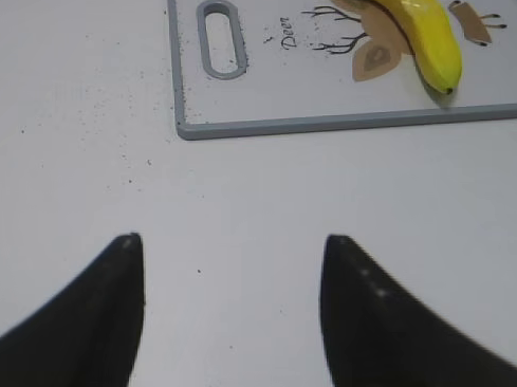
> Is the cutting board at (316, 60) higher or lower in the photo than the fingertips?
higher
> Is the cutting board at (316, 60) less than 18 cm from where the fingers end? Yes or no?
no
